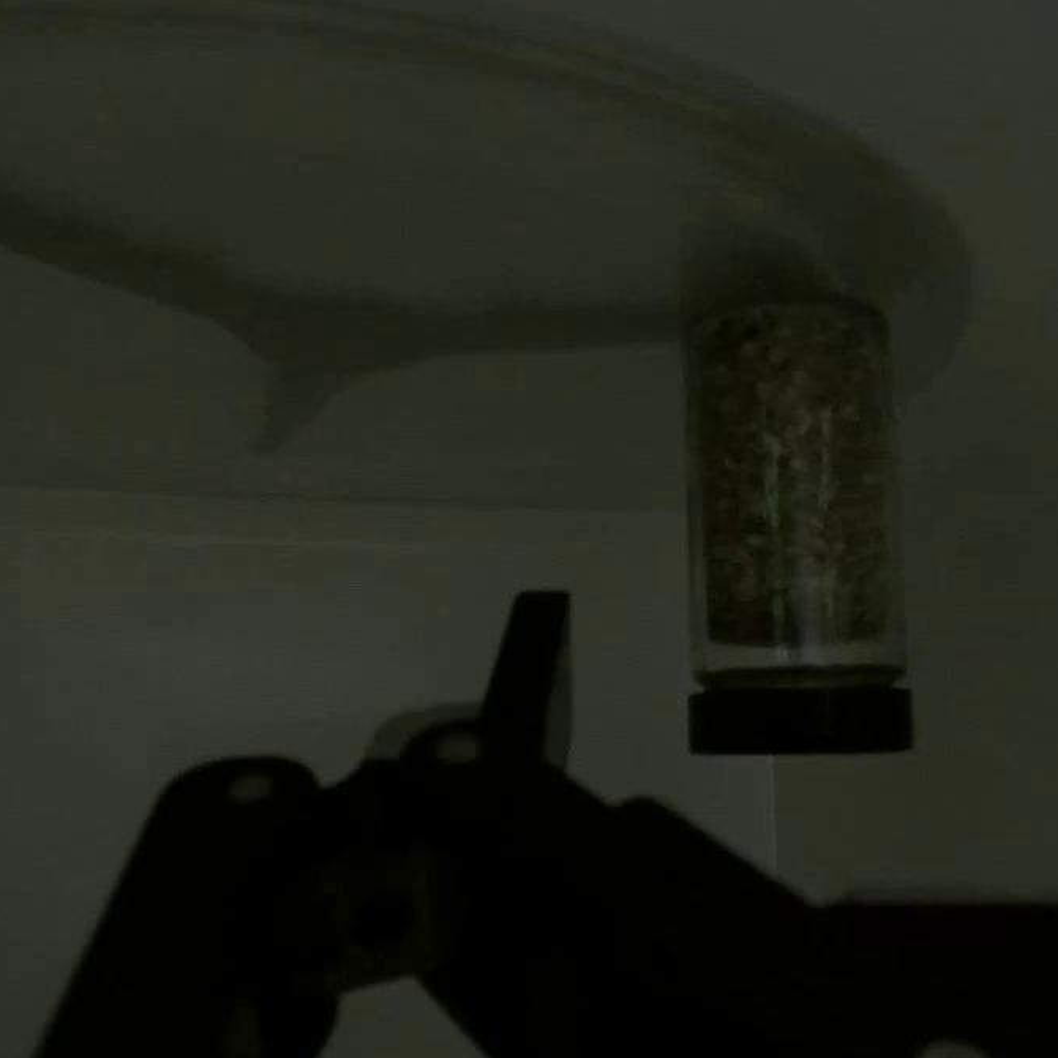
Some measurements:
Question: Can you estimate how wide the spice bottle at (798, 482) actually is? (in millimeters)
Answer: 40 millimeters

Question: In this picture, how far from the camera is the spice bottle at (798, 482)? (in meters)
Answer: 0.219 meters

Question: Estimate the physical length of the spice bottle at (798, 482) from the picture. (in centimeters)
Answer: 8.4 centimeters

